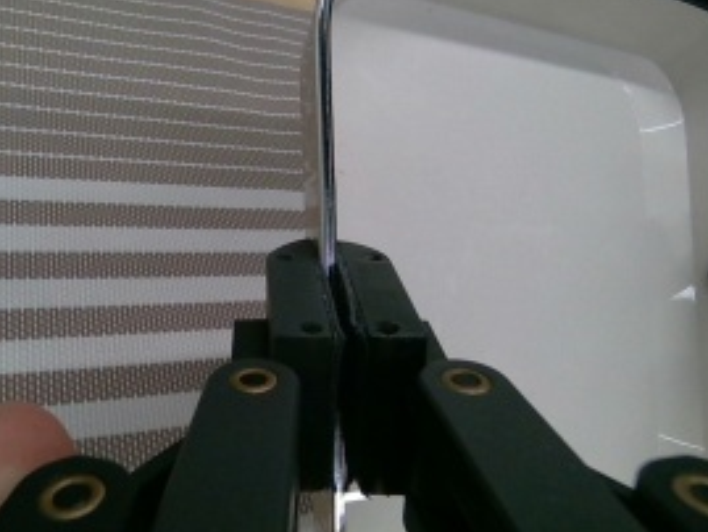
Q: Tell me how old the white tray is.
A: Can't tell its age from the photo
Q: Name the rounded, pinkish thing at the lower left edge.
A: A person's fingertip
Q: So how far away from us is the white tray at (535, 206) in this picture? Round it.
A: 7 in
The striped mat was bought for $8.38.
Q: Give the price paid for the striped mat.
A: The striped mat cost $8.38.
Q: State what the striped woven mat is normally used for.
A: Protecting a table under dishes
